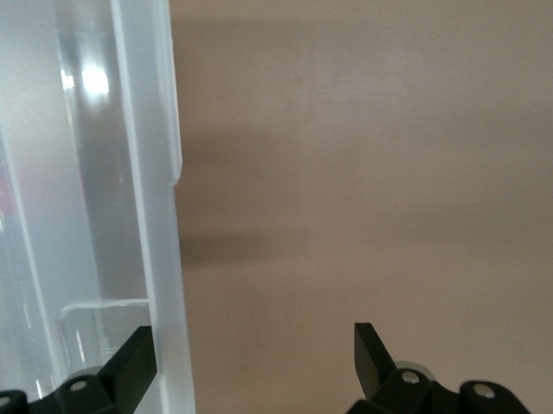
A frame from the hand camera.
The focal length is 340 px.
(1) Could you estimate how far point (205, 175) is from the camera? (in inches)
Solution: 11.7 in
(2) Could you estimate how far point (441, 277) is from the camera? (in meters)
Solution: 0.344 m
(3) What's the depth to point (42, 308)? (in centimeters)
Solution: 24.5 cm
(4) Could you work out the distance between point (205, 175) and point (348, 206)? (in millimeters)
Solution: 135 mm
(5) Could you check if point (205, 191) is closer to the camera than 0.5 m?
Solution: yes
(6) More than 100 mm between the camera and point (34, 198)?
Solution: yes
